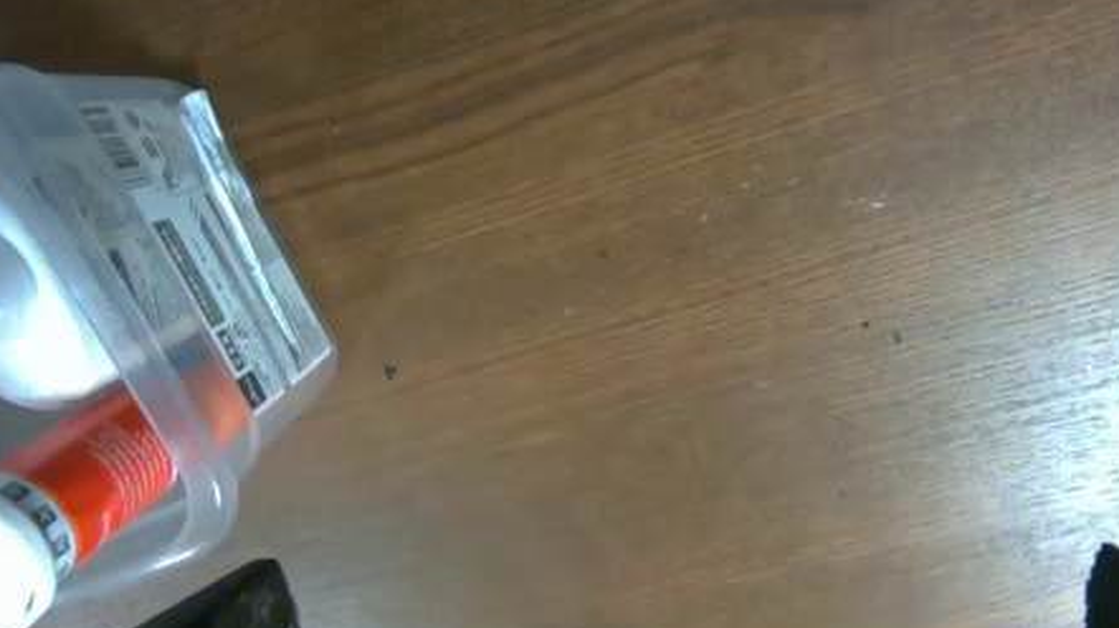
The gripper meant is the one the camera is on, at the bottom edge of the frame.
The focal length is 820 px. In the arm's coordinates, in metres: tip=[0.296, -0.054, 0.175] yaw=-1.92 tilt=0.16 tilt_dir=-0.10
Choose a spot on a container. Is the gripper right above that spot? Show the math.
Container: at (84, 300)
Going straight down, the gripper lands at: (684, 261)
Error right in the image ≈ -0.132 m
Error up in the image ≈ 0.012 m, ignoring height (the point only appears below the landing spot because of the viewpoint)
Image right, in the arm's axes = (cos(yaw), sin(yaw)) = (cos(-1.92), sin(-1.92)) = (-0.342, -0.940)
Image up, in the arm's axes = (-sin(yaw), cos(yaw)) = (0.940, -0.342)
Move = error right · image right + error up · image up = -0.132 · (-0.342, -0.940) + 0.012 · (0.940, -0.342) = (0.056, 0.120) m
Goal = tip + move = (0.296, -0.054) + (0.056, 0.120) = (0.352, 0.066) m
Length of the move = √(0.056² + 0.120²) = 0.132 m
Lined up (within 0.02 m)? 0.132 ≥ 0.02, so no
